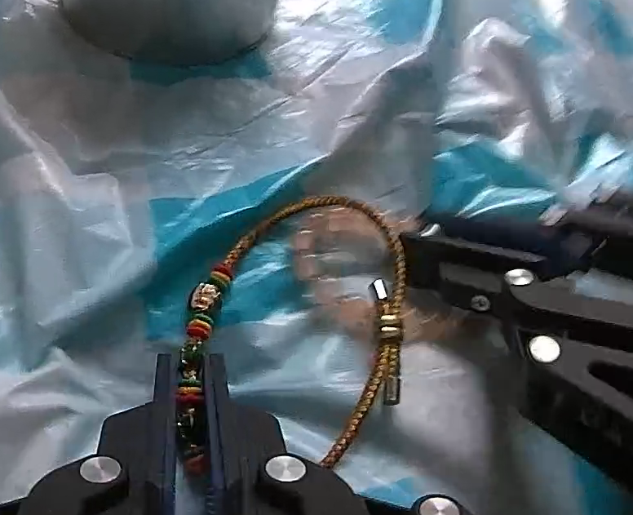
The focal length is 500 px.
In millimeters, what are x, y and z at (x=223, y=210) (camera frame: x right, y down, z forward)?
(-26, -14, 142)

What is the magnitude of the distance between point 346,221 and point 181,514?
3.74 inches

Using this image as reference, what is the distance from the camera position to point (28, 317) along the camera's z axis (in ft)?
0.355

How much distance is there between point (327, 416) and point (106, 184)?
0.091 meters

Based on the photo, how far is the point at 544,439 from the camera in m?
0.129

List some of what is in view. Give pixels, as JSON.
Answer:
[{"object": "cord bracelet", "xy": [356, 236]}]

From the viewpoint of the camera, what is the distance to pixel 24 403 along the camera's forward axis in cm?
9.3

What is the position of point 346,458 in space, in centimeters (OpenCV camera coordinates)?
(0.9, 4.8, 11.5)

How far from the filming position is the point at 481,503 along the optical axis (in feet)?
0.390

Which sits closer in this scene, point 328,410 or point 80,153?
point 328,410

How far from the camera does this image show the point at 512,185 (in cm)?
19.5

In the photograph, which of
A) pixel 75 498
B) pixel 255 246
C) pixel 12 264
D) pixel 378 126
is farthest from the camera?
pixel 378 126

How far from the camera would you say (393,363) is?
12.9 centimetres

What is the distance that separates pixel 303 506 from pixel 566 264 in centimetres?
10.6

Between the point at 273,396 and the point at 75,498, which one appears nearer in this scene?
the point at 75,498

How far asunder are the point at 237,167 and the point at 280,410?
7.8 cm

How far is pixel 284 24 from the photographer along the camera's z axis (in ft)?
0.676

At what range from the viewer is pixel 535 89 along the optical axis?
0.762 ft
